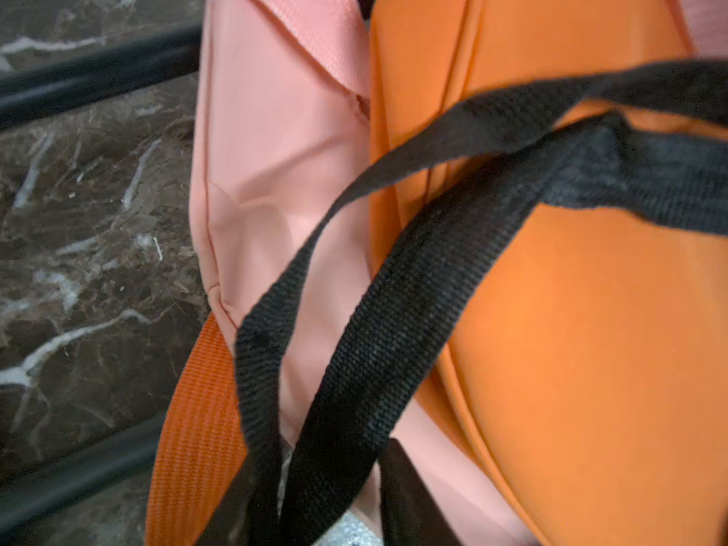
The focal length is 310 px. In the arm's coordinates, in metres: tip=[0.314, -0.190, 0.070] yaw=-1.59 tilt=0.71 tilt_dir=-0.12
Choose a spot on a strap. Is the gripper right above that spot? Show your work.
Strap: at (501, 121)
Where the gripper would land: (313, 419)
Error right in the picture ≈ 0.043 m
Error up in the picture ≈ 0.084 m
Picture right, in the arm's axes = (cos(yaw), sin(yaw)) = (cos(-1.59), sin(-1.59)) = (-0.019, -1.000)
Picture up, in the arm's axes = (-sin(yaw), cos(yaw)) = (1.000, -0.019)
Move = error right × picture right + error up × picture up = 0.043 × (-0.019, -1.000) + 0.084 × (1.000, -0.019) = (0.083, -0.045) m
Target = tip + move = (0.314, -0.190) + (0.083, -0.045) = (0.397, -0.235) m
Length of the move = √(0.083² + (-0.045)²) = 0.094 m
Lined up (within 0.02 m)? 0.094 ≥ 0.02, so no
